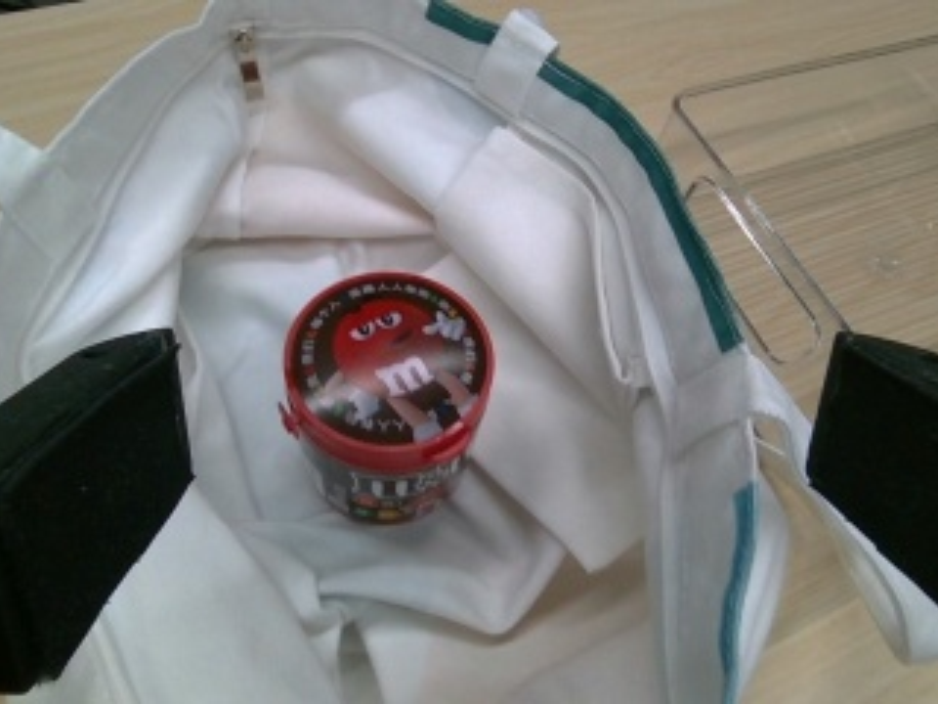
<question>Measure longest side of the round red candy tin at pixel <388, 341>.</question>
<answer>8.6 centimeters</answer>
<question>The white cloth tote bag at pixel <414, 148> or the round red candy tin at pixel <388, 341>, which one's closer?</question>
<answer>the round red candy tin</answer>
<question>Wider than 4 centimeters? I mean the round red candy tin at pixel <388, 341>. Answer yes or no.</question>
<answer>yes</answer>
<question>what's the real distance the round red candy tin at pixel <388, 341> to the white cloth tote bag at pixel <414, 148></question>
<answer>12.2 centimeters</answer>
